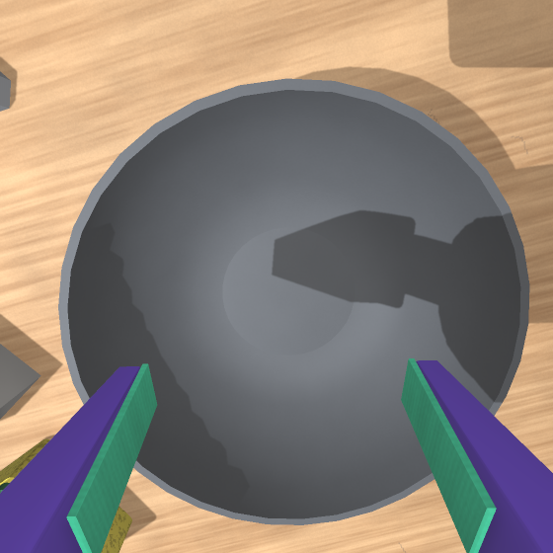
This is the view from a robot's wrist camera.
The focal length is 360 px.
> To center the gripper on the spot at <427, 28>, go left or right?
Right
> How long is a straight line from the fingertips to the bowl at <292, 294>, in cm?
8.1 centimetres
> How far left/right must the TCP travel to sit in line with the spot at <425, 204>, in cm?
Right by 5.8 centimetres
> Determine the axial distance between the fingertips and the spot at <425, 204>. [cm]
6.4 centimetres
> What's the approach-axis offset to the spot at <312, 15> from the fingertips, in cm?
10.9 centimetres
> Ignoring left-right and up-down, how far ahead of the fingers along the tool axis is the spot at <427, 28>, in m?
0.109 metres
